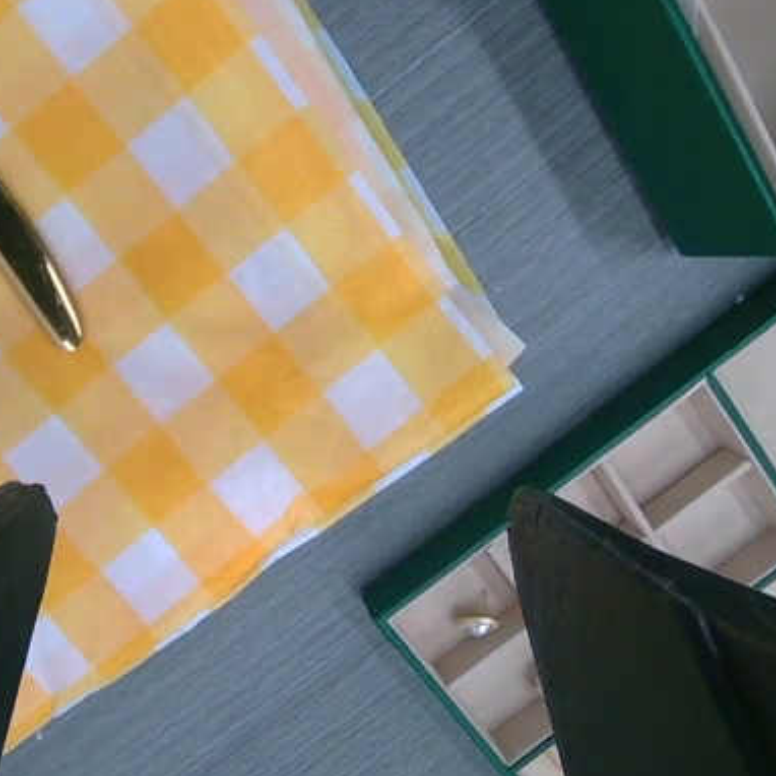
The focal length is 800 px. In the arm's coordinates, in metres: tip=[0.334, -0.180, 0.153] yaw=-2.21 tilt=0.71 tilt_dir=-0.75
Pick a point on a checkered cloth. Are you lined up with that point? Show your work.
Checkered cloth: at (287, 346)
Spot straight below the gripper: (245, 391)
Gap right in the image ≈ 0.014 m
Gap up in the image ≈ 0.016 m
Image right, in the arm's axes = (cos(yaw), sin(yaw)) = (cos(-2.21), sin(-2.21)) = (-0.597, -0.803)
Image up, in the arm's axes = (-sin(yaw), cos(yaw)) = (0.803, -0.597)
Move = gap right × image right + gap up × image up = 0.014 × (-0.597, -0.803) + 0.016 × (0.803, -0.597) = (0.004, -0.021) m
Goal = tip + move = (0.334, -0.180) + (0.004, -0.021) = (0.338, -0.201) m
Distance to move = √(0.004² + (-0.021)²) = 0.021 m
Lined up (within 0.02 m)? 0.021 ≥ 0.02, so no
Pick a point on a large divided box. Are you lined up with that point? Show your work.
Large divided box: at (774, 458)
Spot straight below the gripper: (245, 391)
Gap right in the image ≈ 0.207 m
Gap up in the image ≈ -0.029 m
Image right, in the arm's axes = (cos(yaw), sin(yaw)) = (cos(-2.21), sin(-2.21)) = (-0.597, -0.803)
Image up, in the arm's axes = (-sin(yaw), cos(yaw)) = (0.803, -0.597)
Move = gap right × image right + gap up × image up = 0.207 × (-0.597, -0.803) + (-0.029) × (0.803, -0.597) = (-0.147, -0.149) m
Goal = tip + move = (0.334, -0.180) + (-0.147, -0.149) = (0.187, -0.329) m
Distance to move = √((-0.147)² + (-0.149)²) = 0.209 m
Lined up (within 0.02 m)? 0.209 ≥ 0.02, so no
